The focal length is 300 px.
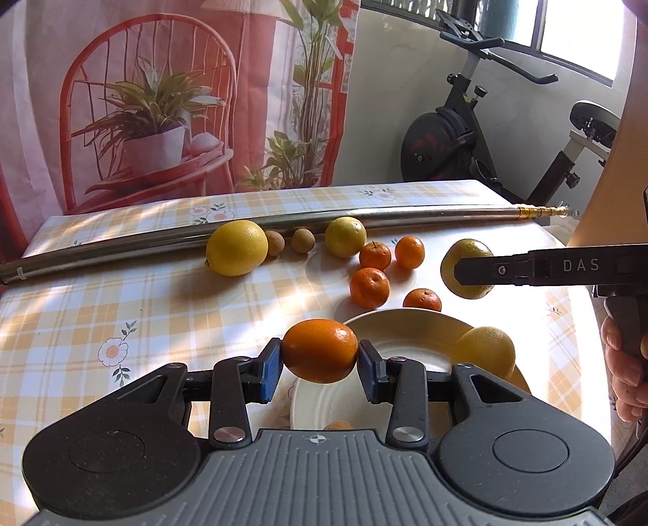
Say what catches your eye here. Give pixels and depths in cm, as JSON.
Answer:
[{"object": "exercise bike", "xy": [478, 138], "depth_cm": 98.8}, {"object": "cream plate", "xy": [409, 324], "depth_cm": 25.2}, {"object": "large lemon", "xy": [237, 247], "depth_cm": 27.5}, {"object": "yellow citrus", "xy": [345, 237], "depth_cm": 32.5}, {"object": "long metal pole", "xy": [284, 229], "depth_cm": 34.3}]

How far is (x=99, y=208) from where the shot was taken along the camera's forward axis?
0.47 metres

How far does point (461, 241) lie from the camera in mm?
207

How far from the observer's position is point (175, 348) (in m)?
0.23

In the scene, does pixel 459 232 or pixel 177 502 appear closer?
pixel 177 502

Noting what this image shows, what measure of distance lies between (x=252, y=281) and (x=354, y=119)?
4.251 ft

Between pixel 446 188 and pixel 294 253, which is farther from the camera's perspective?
pixel 446 188

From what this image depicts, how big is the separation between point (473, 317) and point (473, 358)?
10.9 cm

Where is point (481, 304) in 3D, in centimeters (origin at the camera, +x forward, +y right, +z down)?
(30.8, 18.6, 3.5)

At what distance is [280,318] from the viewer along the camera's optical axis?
269 millimetres

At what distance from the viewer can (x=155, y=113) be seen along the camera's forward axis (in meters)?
0.47

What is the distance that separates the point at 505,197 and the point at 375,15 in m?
1.02

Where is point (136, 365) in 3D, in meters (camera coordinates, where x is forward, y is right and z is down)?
(0.208, -0.149, 0.075)

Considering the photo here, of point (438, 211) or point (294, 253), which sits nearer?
point (294, 253)

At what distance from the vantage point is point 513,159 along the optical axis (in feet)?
3.53

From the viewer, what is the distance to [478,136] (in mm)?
987

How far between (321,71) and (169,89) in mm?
503

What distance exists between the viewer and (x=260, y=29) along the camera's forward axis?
527 millimetres
